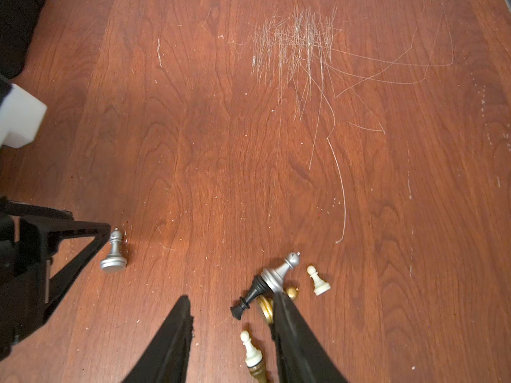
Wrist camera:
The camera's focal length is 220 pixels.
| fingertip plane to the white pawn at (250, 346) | 54 millimeters |
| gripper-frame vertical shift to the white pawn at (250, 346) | 124 millimeters down |
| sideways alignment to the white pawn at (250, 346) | 12 millimeters right |
